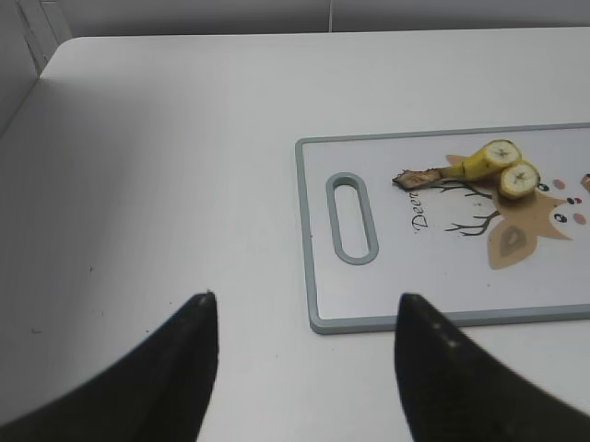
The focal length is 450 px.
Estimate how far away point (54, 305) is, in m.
0.384
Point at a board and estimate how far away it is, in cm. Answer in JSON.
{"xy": [492, 262], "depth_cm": 39.5}
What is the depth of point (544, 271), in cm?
38.9
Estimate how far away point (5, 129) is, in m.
0.536
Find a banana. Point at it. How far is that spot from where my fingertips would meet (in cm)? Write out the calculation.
Where the fingertips would meet: pixel (305, 329), depth ≈ 12.0 cm
Banana: pixel (519, 180), depth ≈ 42.3 cm
Forward = object depth - fingertip depth = 42.3 - 12.0 = 30.3 cm
Right of the fingertips ≈ 20.4 cm
Down from the fingertips ≈ -5.7 cm
Total distance = sqrt(forward^2 + right^2 + down^2) = sqrt(30.3^2 + 20.4^2 + (-5.7)^2) = 37.0 cm
